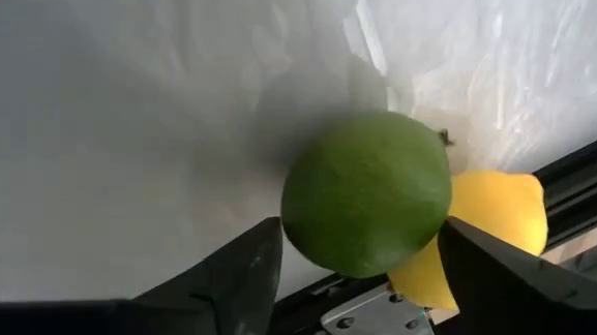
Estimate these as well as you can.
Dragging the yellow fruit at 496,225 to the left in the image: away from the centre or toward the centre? toward the centre
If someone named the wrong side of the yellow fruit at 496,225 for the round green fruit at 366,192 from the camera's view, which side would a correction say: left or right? left
